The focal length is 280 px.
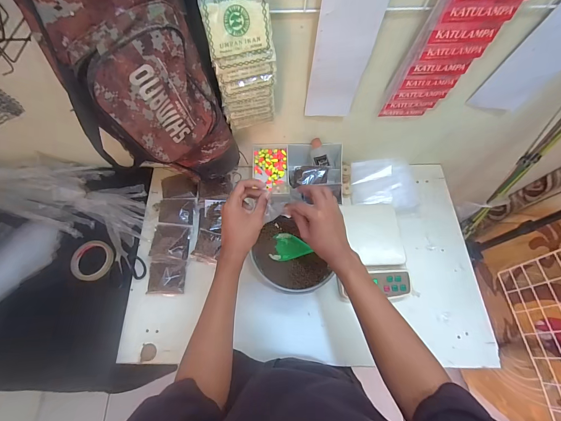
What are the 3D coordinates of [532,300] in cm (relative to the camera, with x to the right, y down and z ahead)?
(69.5, 24.7, 85.9)

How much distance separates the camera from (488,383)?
109.5 centimetres

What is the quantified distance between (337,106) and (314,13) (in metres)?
0.197

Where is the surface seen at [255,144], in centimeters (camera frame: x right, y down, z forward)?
(-6.8, -16.9, 71.8)

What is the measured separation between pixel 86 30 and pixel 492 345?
2.954 feet

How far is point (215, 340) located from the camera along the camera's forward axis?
0.402 metres

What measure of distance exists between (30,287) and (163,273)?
336 mm

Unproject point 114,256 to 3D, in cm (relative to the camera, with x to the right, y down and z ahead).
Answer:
(-41.5, 11.4, 67.6)

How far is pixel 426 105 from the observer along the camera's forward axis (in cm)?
59.7

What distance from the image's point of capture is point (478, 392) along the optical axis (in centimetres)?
114.2

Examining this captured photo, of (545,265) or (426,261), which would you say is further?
(545,265)

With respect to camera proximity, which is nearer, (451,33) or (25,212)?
(451,33)

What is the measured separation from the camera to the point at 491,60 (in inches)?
20.91

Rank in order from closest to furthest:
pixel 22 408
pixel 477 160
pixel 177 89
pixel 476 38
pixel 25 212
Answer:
pixel 177 89, pixel 476 38, pixel 25 212, pixel 477 160, pixel 22 408

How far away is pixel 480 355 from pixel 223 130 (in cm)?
71.0

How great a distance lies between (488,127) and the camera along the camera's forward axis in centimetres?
72.4

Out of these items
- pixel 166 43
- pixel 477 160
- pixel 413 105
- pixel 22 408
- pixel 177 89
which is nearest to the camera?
pixel 166 43

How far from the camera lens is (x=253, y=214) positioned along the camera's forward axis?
1.528ft

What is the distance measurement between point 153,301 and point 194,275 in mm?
108

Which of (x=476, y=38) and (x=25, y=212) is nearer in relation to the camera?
(x=476, y=38)

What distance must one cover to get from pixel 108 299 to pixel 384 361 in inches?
23.46

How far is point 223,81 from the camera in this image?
0.452 m

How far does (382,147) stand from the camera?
2.652 feet
